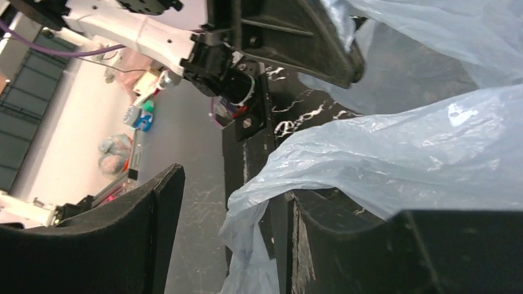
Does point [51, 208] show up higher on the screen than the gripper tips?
No.
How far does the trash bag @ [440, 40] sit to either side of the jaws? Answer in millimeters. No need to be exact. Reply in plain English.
Probably 124 mm right.
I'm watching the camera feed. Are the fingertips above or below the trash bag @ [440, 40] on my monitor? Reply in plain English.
The fingertips appear below the trash bag @ [440, 40] in the image.
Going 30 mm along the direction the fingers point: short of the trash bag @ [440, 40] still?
yes
